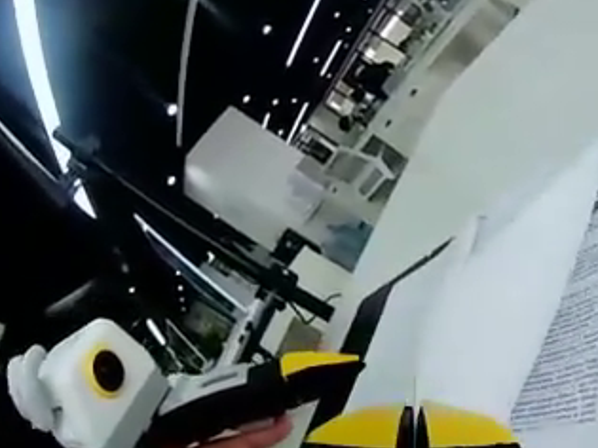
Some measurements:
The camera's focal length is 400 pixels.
Can you tell how far pixel (84, 354) is from the camera? Reply in plain English. Answer: From the lens, pixel (84, 354) is about 0.18 meters away.
Compute the depth of pixel (293, 109) in camera coordinates. Reply in plain English. Answer: The camera is separated from pixel (293, 109) by 5.90 meters.
Which of pixel (363, 310) and pixel (185, 4) is at the front, depth-wise? Reply in plain English. Answer: Comparing pixel (363, 310) and pixel (185, 4), the smaller distance from the camera belongs to pixel (363, 310).
How far into the scene is pixel (181, 63), counting from the camera? Reply in plain English. Answer: Pixel (181, 63) sits 3.71 meters from the camera.
Which one is closer to the lens, pixel (498, 304) or pixel (374, 78), in this image? Reply in plain English. Answer: Comparing pixel (498, 304) and pixel (374, 78), the smaller distance from the camera belongs to pixel (498, 304).
Let me check the distance from pixel (185, 4) to pixel (181, 63). Reply in plain English. Answer: The direct distance between pixel (185, 4) and pixel (181, 63) works out to 0.66 meters.
How far is pixel (498, 304) away from pixel (374, 78)? Reply in plain English. Answer: A straight line from pixel (498, 304) to pixel (374, 78) would be 4.94 meters long.
